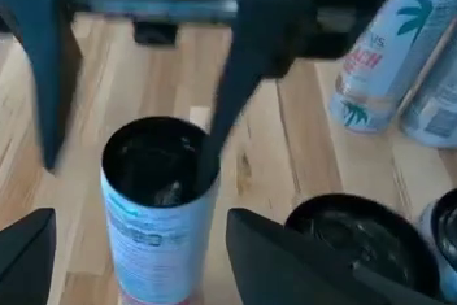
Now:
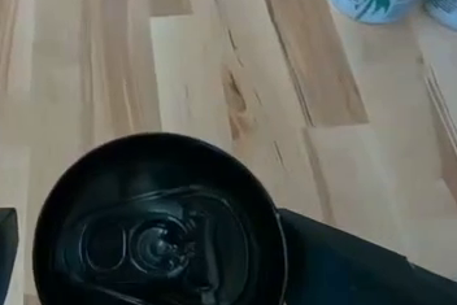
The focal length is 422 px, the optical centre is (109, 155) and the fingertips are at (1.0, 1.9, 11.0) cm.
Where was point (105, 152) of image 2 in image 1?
[138, 126]
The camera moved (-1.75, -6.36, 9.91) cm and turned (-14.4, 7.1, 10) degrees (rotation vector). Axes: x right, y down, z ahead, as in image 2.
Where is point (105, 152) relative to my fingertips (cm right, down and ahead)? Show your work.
Same point in image 1: (138, 126)
Lens distortion: small
With the camera's turn undone = (138, 126) rotated by (14.4, -7.1, -10) degrees = (70, 15)
Disparity in y = 15 - 152 = -137 px
Pixels from centre = 15 - 155 = -140 px
Depth = (focal length * move down - pixels from centre * move ahead) / disparity = (422 * (-6.36) - (-140) * 9.91) / (-137) = (-2683.92 - (-1387.4)) / (-137) = -1296.52 / (-137) = 9.5 cm
Right of the camera = (x - centre x) * depth / focal length = (105 - 109) * 9.5 / 422 = -0.1 cm
Down from the camera = (y - centre y) * depth / focal length = (152 - 155) * 9.5 / 422 = -0.1 cm
From the fingertips = (right, down, depth) - fingertips = (-0.1, -0.1, 9.5) - (1.0, 1.9, 11.0) = (-1.1, -2.0, -1.5) cm
Would closing now pinch that exact spot? no
